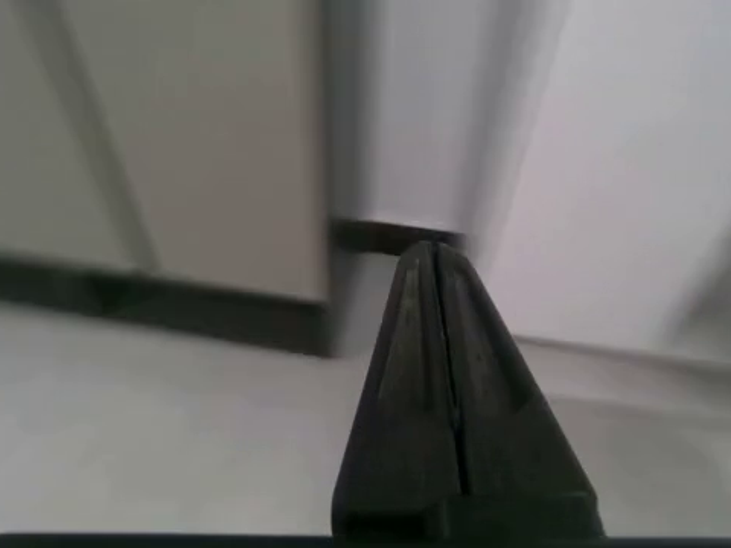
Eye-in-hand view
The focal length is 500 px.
<question>Between the spot at pixel 634,390 and the spot at pixel 235,175, which is further from where the shot was taken?</question>
<answer>spot at pixel 634,390</answer>
<question>Camera-to-pale floor @ 92,455 range, in inches? Just the number.</question>
<answer>23.6</answer>
<question>What is the Euclidean distance between the pale floor @ 92,455 and the spot at pixel 160,483, in inches? Just the number.</question>
<answer>3.7</answer>
<question>how far is the spot at pixel 446,92 from the spot at pixel 294,434 in real life
[inches] Just the number.</question>
<answer>18.4</answer>
<question>How much distance separates the camera from the spot at pixel 446,92, in inches? Just the number.</question>
<answer>24.5</answer>
<question>The spot at pixel 294,434 is less than 60 inches from camera, true?</question>
<answer>Yes.</answer>
